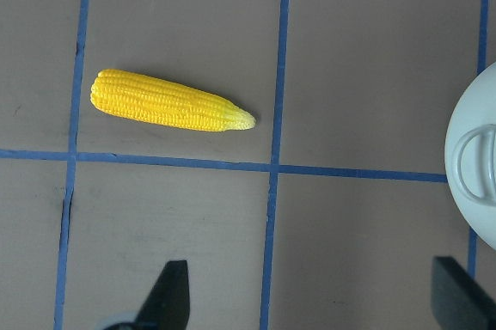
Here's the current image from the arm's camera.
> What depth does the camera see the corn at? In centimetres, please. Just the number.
43.3
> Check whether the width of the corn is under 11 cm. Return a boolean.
True
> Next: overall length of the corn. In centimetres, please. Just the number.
18.3
